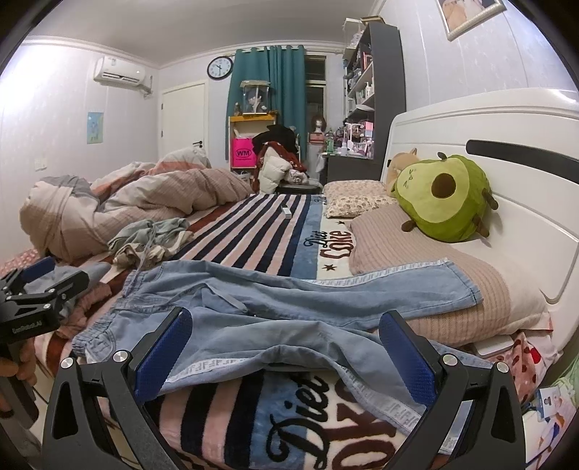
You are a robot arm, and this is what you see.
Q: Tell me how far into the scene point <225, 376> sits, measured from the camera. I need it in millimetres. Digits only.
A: 238
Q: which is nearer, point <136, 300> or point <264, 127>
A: point <136, 300>
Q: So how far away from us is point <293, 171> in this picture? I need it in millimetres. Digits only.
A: 2077
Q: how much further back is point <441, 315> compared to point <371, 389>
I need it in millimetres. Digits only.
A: 43
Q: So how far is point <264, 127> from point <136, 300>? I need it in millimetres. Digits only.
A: 2888
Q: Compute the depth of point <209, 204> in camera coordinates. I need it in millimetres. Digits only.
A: 1093
